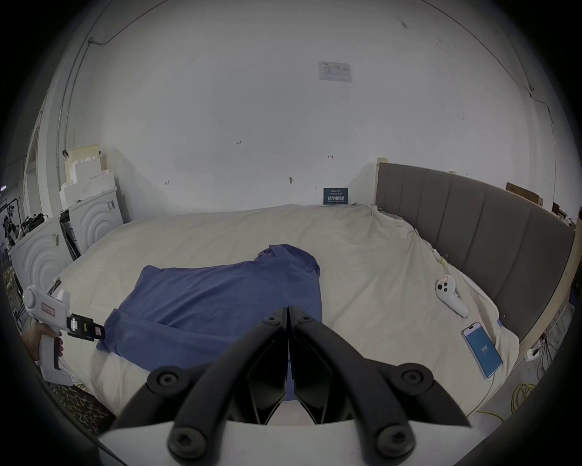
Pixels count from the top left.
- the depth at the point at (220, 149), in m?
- Approximately 1.024 m.
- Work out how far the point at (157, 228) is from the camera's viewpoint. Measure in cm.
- Its depth is about 86.8 cm.
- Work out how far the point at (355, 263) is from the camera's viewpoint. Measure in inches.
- About 19.8 in.
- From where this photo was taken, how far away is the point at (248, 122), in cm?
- Depth: 95.6 cm.
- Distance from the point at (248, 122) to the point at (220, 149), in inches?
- Roughly 10.4 in.
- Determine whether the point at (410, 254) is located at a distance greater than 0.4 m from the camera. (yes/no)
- Yes
